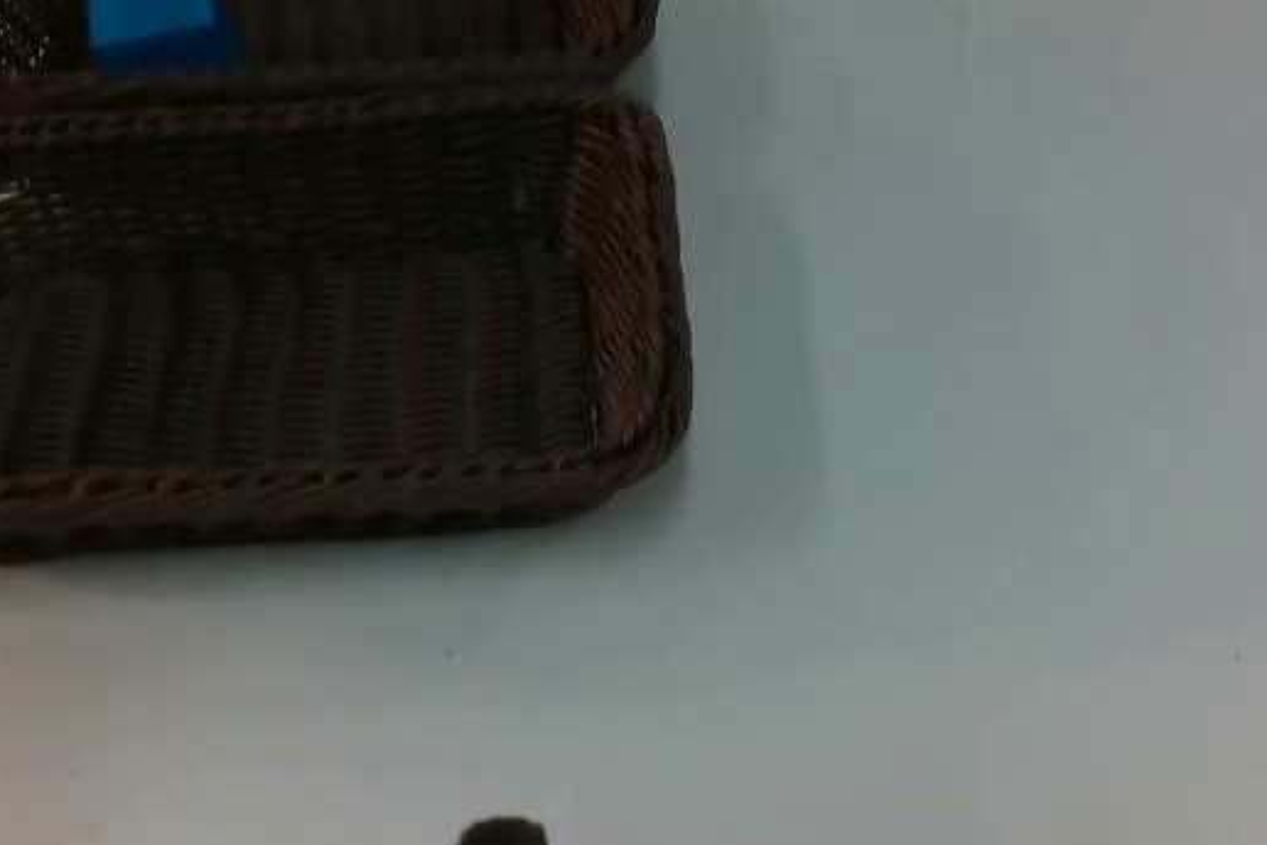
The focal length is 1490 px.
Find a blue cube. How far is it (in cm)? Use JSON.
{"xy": [155, 8], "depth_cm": 60.0}
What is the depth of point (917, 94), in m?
0.65
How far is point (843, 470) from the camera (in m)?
0.52
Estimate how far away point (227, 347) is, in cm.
55.1
